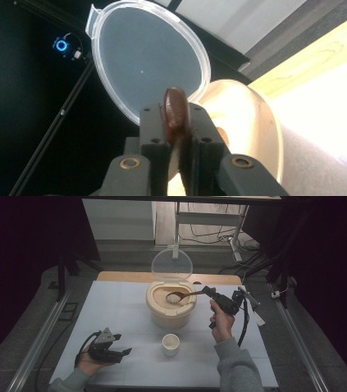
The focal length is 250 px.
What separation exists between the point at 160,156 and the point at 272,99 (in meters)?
0.376

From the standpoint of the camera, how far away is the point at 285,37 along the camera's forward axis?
1.825 metres

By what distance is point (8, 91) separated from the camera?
3.676 feet

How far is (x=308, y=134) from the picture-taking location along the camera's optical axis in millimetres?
318

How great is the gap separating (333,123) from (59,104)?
119.8 centimetres

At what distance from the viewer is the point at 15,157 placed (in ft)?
3.365

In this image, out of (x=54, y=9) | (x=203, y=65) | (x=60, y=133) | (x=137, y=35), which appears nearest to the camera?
(x=203, y=65)

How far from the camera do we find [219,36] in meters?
1.989

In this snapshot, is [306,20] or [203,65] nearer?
[203,65]

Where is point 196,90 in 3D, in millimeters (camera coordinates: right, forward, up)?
(20, 231, 7)

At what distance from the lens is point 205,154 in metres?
0.080

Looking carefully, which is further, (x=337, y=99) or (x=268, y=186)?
(x=337, y=99)

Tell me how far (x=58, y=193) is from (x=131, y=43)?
105.5 centimetres

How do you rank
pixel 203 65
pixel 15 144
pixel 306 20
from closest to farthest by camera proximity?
pixel 203 65 → pixel 15 144 → pixel 306 20

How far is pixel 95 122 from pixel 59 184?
348mm

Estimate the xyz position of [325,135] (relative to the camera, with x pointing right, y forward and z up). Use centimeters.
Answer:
(16.9, 29.6, -4.2)

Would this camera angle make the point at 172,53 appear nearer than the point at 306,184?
No

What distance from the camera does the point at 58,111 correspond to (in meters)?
1.204

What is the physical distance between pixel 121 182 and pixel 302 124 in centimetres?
32.3

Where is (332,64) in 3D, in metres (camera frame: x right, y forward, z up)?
(0.220, 0.374, 0.047)

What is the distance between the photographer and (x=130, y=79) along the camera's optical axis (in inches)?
11.21

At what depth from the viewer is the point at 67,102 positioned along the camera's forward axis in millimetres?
1243

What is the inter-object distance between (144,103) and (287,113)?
0.682ft
